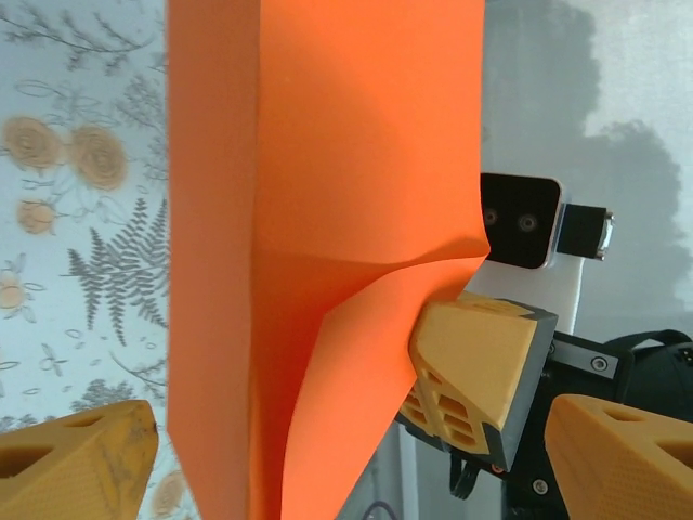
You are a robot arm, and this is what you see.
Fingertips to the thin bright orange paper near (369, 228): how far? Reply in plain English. 4.2 centimeters in a straight line.
